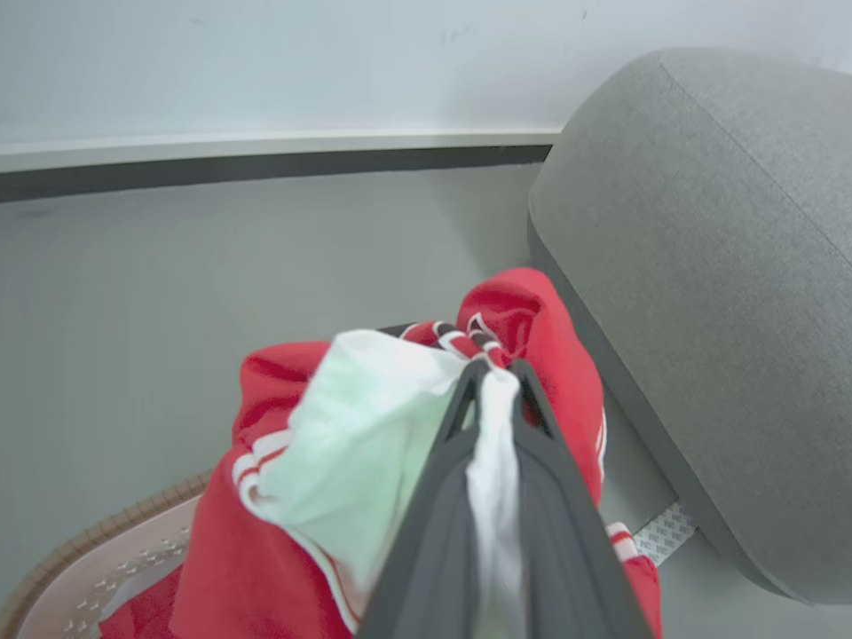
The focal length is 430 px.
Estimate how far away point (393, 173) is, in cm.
67.9
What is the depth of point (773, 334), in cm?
34.5
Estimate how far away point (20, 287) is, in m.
0.408
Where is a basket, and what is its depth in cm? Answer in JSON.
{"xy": [96, 533], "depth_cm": 22.4}
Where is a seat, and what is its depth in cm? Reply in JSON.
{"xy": [806, 311], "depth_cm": 32.9}
